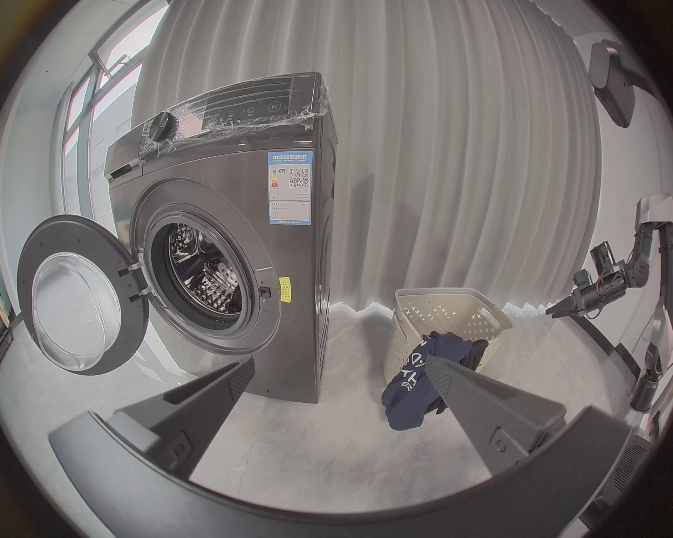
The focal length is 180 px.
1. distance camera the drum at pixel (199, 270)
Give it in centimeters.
62.3 cm
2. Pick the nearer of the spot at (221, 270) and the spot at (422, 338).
The spot at (422, 338)
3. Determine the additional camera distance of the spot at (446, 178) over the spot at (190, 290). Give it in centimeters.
25.1 cm
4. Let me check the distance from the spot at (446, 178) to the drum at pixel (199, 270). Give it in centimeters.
114.4 cm
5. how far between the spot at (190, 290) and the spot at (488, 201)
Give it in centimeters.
129.8 cm
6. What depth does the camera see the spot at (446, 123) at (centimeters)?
60.3 cm
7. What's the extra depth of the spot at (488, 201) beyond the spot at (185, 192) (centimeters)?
44.6 cm
